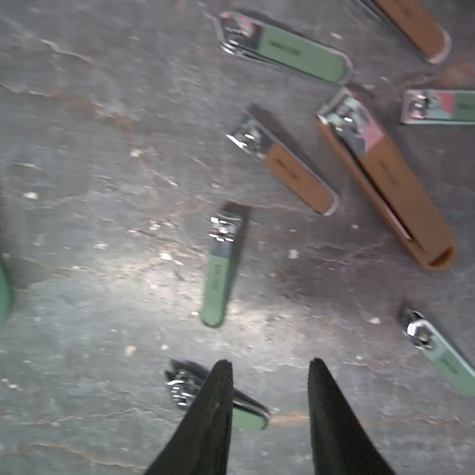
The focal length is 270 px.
Will the fingertips go beyond the slim clipper @ column 223, row 268 if the gripper is pushed forward 1.1 in? Reply YES or NO.
Answer: NO
To land on the small clipper @ column 251, row 420, should the slim clipper @ column 223, row 268 move up or down on screen?
Answer: down
Would you say the small clipper @ column 251, row 420 is to the right of my fingertips? Reply YES or NO.
Answer: NO
How should the gripper move laterally to line up with the slim clipper @ column 223, row 268: to the right or to the left?
Answer: left
